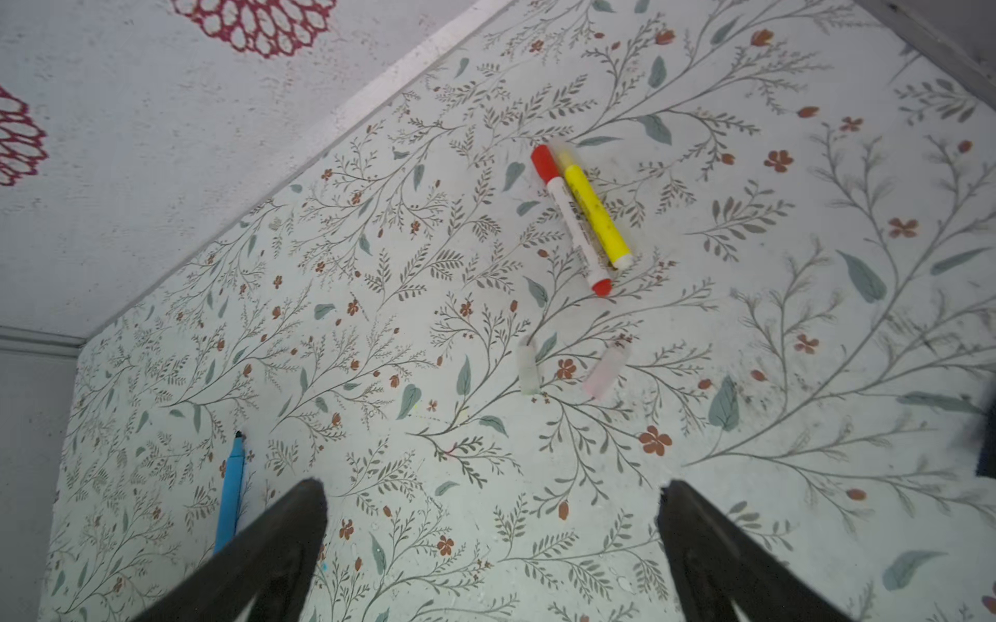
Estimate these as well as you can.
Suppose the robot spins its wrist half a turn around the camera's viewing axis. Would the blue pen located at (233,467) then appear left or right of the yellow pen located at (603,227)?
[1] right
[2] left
1
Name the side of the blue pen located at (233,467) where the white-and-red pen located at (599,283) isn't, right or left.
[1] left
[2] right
1
